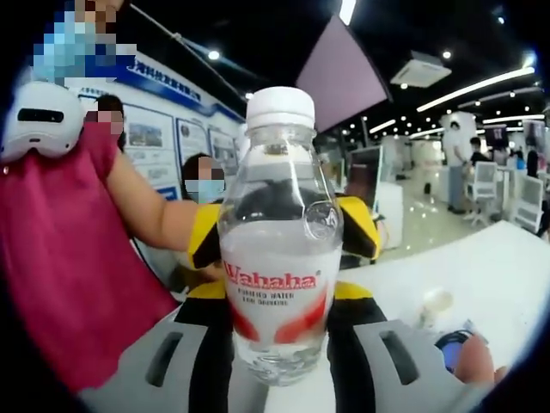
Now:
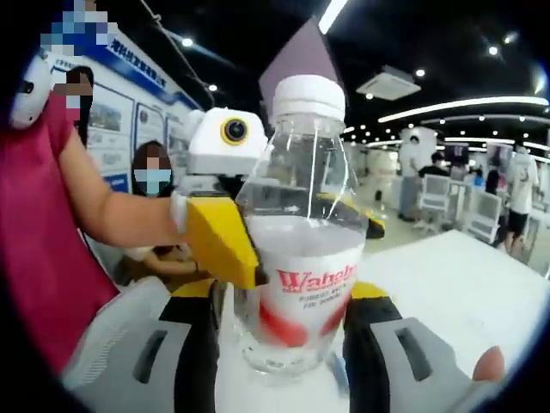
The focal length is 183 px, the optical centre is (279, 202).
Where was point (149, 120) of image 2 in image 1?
[191, 134]
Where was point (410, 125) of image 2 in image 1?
[448, 111]
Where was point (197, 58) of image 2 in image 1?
[225, 71]
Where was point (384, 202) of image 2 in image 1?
[433, 195]
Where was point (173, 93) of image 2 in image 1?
[210, 105]
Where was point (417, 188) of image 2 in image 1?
[462, 178]
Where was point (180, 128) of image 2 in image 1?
[223, 138]
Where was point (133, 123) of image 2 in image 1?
[175, 138]
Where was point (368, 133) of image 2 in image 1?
[409, 124]
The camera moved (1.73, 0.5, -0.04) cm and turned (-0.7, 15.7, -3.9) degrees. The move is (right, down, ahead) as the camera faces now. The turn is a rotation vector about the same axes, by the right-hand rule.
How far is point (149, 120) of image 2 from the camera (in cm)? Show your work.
In image 1: (191, 134)
Lens distortion: too large to triangulate
Depth by eye: about 160.5 cm
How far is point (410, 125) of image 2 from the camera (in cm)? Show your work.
In image 1: (448, 111)
Lens distortion: too large to triangulate
Depth by eye: about 366.8 cm
